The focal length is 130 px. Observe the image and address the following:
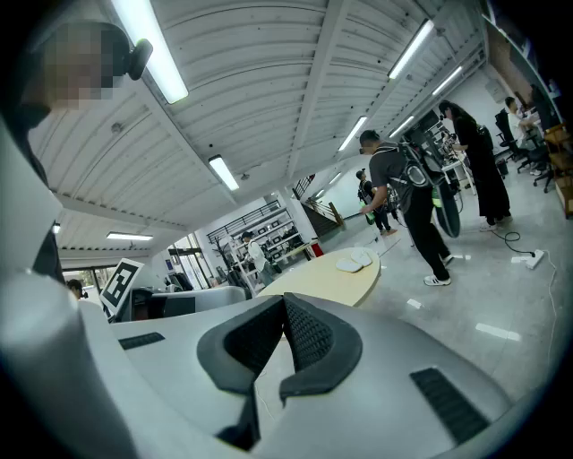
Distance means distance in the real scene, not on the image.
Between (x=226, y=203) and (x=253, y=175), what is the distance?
159.6 cm

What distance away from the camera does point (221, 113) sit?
1.541m

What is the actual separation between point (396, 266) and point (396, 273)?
195mm

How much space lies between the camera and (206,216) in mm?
4566

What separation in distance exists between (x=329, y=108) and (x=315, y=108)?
1.257 ft

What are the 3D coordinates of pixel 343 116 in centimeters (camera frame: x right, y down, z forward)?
(160.0, -290.8, 275.9)

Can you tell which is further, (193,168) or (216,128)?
(193,168)

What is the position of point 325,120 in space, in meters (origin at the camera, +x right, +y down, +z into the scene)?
(1.062, -2.635, 2.705)

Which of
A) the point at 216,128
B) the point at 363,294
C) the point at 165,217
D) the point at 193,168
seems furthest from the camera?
the point at 165,217

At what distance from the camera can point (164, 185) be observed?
2179 mm

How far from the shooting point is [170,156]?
171.0cm

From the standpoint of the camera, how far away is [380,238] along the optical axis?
2993 millimetres

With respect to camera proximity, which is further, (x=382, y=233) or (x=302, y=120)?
(x=382, y=233)

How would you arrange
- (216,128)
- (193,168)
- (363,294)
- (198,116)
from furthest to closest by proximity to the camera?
(193,168)
(216,128)
(198,116)
(363,294)

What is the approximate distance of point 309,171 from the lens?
4998 millimetres

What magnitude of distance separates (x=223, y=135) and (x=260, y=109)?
0.773m

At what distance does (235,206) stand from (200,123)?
10.926 ft

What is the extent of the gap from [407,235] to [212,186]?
4735mm

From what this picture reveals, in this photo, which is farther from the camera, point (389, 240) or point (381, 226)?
point (381, 226)

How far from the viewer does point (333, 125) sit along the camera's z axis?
3.018 metres

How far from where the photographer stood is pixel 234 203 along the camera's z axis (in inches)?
171.88

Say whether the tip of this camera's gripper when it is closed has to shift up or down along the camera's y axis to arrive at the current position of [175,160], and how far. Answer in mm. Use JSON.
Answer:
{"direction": "up", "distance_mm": 1236}

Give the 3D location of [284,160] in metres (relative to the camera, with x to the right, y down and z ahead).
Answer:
(0.071, -2.032, 3.753)

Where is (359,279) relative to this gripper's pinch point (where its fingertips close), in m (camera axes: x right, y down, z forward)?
(0.416, 0.213, 0.527)

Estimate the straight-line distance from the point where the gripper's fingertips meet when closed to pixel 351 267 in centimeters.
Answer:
81.3

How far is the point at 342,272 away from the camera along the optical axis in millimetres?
825

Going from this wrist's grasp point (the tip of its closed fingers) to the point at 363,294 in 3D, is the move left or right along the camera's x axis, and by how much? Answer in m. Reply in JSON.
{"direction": "right", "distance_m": 0.364}
